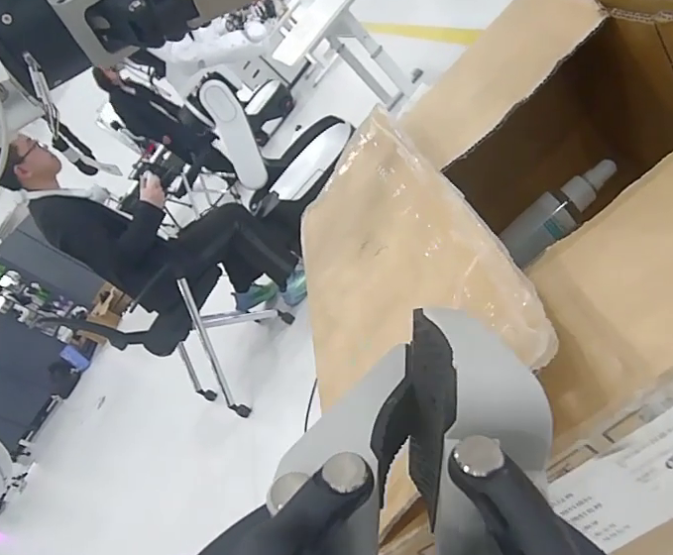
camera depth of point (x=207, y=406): 2428 mm.
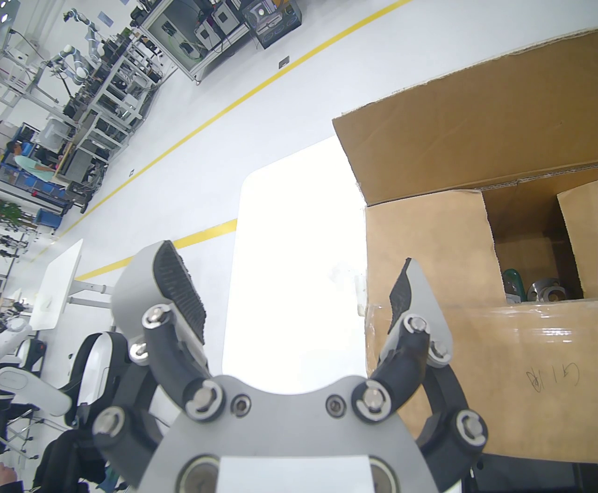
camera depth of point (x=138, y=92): 3879 mm.
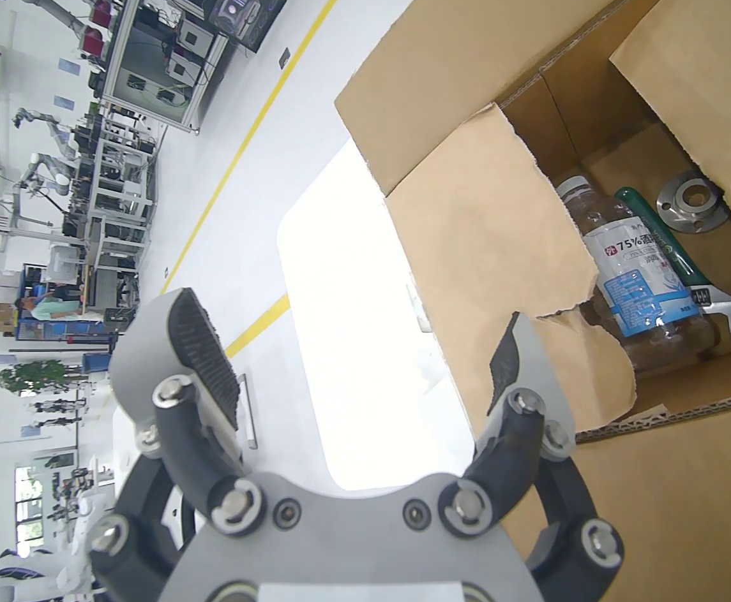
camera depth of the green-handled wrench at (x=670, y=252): 261 mm.
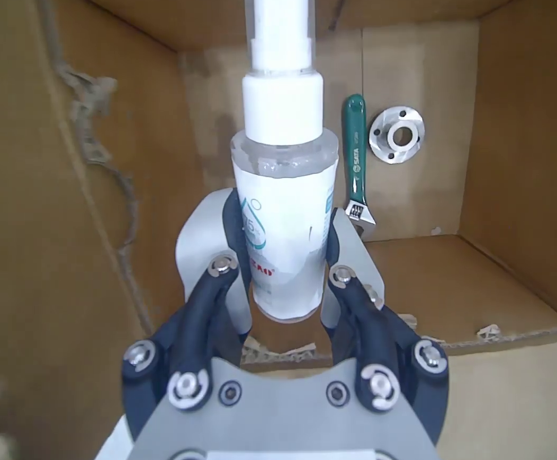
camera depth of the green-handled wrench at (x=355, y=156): 260 mm.
